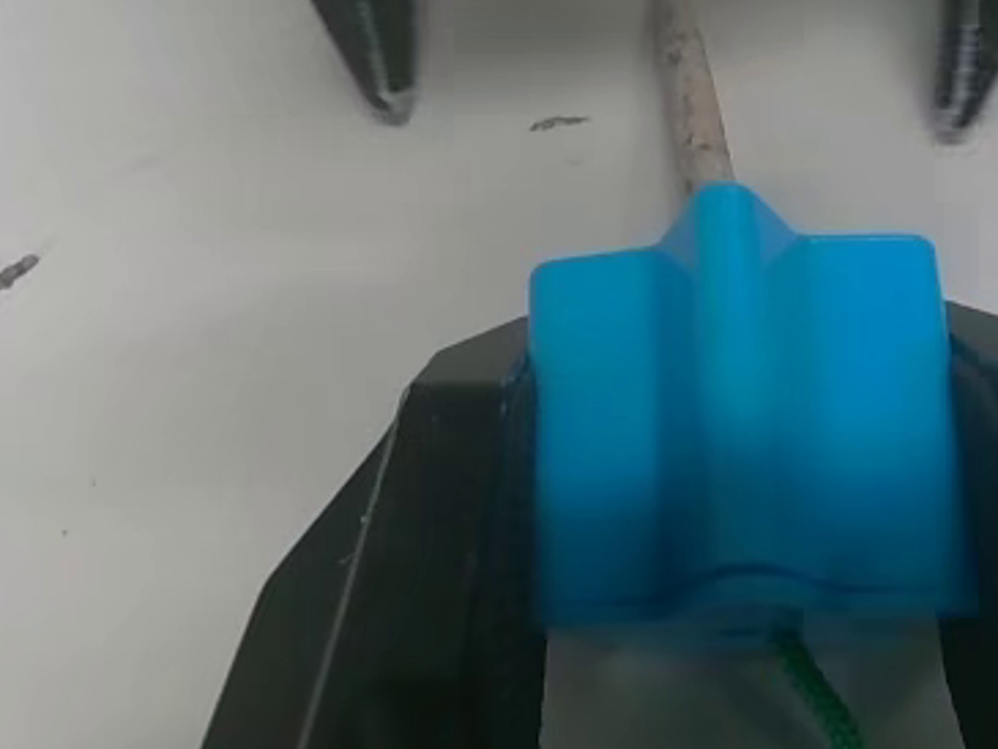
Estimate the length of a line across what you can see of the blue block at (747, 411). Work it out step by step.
Actual span ≈ 3.0 cm
Edges: (535, 420), (951, 404)
Span in the image = √((951 − 535)² + (420 − 404)²) = 416 px
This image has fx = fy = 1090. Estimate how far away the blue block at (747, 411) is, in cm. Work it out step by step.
Depth = focal length × actual span ÷ span in the image = 1090 × 3.0 ÷ 416 = 7.9 cm
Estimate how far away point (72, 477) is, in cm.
10.4
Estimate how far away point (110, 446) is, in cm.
10.4
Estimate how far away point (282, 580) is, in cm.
6.6
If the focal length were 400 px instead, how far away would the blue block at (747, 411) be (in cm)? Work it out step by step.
Depth = focal length × actual span ÷ span in the image = 400 × 3.0 ÷ 416 = 2.9 cm
